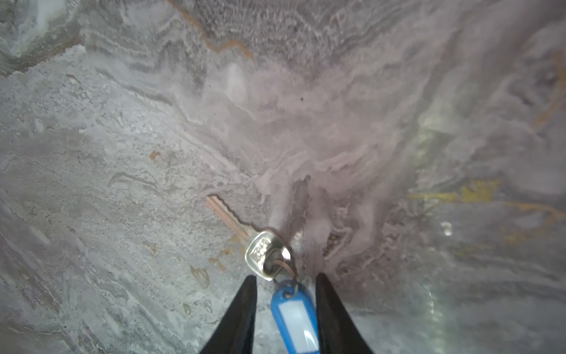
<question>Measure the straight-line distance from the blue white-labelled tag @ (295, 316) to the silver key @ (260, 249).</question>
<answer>3.7 centimeters</answer>
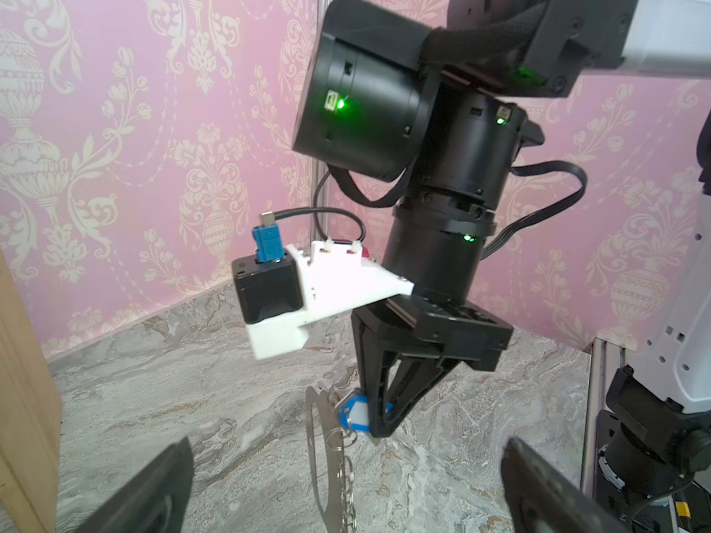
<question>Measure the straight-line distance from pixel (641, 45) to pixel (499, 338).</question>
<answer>14.9 centimeters</answer>
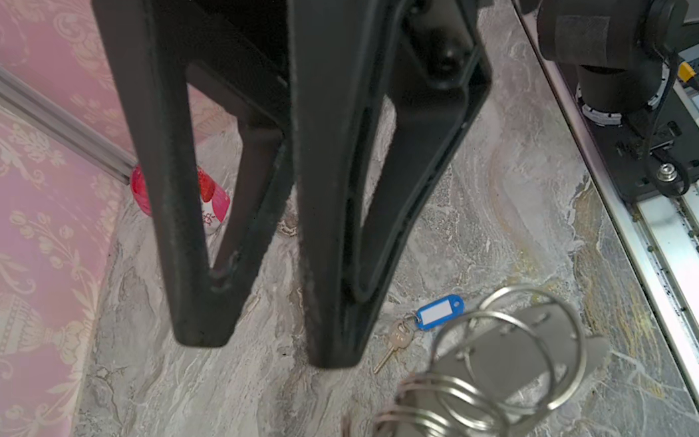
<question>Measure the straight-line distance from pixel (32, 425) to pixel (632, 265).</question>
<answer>73.9 centimeters</answer>
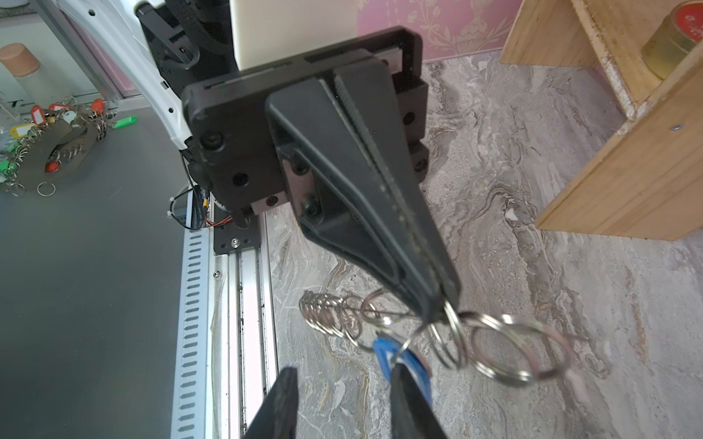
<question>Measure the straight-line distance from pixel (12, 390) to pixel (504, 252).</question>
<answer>68.3 centimeters</answer>
